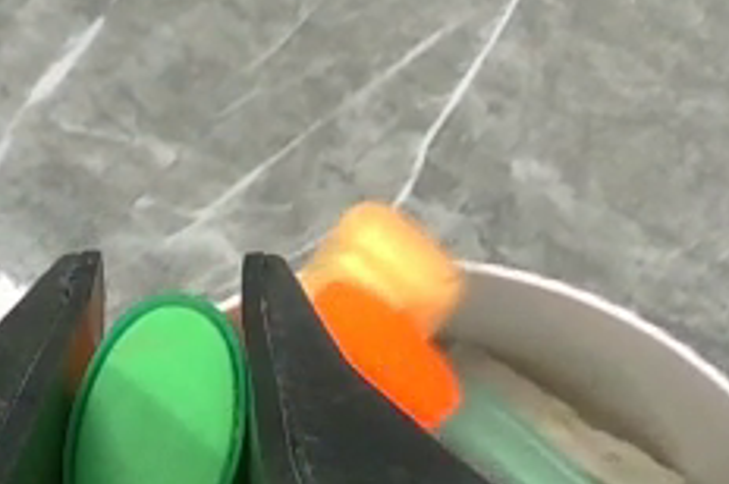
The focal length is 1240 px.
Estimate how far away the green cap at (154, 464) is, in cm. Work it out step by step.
Actual size ≈ 1.2 cm
Opposite edges: (66, 457), (238, 471)
Apparent size = sqrt((238 - 66)^2 + (471 - 457)^2) = 173 px
Distance = focal length * actual size / apparent size = 1240 * 1.2 / 173 = 8.6 cm
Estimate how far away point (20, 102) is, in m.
0.343
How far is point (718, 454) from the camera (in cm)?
22.6
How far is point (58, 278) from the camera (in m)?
0.133
